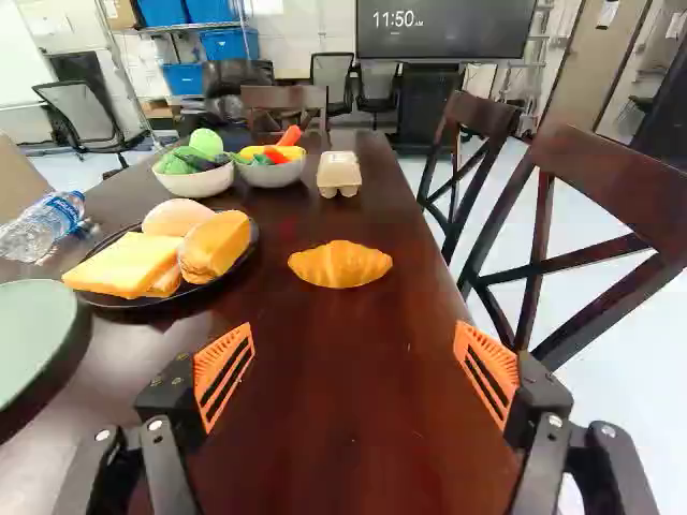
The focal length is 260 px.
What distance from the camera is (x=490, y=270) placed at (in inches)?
58.12

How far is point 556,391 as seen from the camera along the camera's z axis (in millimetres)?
113

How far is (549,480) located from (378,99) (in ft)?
12.539

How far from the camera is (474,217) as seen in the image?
1975 millimetres

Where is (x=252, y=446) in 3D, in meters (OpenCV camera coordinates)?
(-0.084, 0.148, 0.211)

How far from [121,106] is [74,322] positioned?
4.958 m

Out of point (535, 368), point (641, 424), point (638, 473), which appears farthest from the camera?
point (641, 424)

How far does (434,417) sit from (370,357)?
80 millimetres

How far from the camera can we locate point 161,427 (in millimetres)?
100

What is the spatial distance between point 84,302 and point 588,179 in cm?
76.3

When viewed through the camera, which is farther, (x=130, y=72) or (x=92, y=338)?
(x=130, y=72)

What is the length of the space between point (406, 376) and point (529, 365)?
150 mm

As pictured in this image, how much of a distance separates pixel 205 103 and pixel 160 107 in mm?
1235

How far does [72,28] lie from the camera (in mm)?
2940

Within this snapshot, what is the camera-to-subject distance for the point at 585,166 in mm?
415

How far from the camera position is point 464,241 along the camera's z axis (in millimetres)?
1708

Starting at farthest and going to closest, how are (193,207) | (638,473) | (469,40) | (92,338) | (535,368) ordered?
(469,40) → (193,207) → (92,338) → (535,368) → (638,473)

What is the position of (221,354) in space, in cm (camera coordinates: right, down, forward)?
(-7.4, 4.9, 14.3)

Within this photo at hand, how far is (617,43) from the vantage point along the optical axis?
3.262m

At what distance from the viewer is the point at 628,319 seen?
46.19 inches

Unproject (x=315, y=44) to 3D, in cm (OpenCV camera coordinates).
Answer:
(-47.8, -273.8, 311.7)

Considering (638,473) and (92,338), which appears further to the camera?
(92,338)

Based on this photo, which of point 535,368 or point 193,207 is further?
point 193,207
